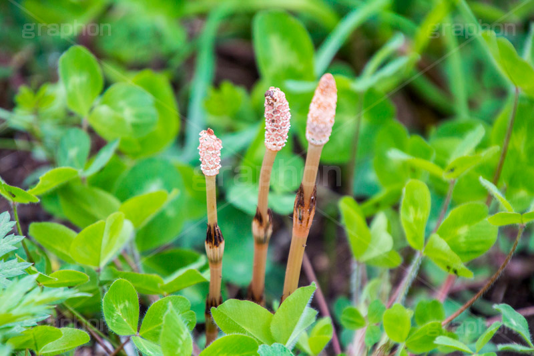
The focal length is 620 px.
Question: Jaw opening for the pinkish spore head at (322, 111), in centimetres?
Answer: 0.8 cm.

Question: Can u tell how long the pinkish spore head at (322, 111) is
A. 2.3 cm B. 1.1 cm
Answer: A.

Question: I'd like the distance from the camera to the pinkish spore head at (322, 111).
A. 11.8 cm B. 7.1 cm C. 19.6 cm
Answer: C.

Question: how far apart the beige stem at (302, 220) and the pinkish spore head at (322, 111)
A. 2.0 cm B. 2.9 cm C. 4.3 cm
Answer: C.

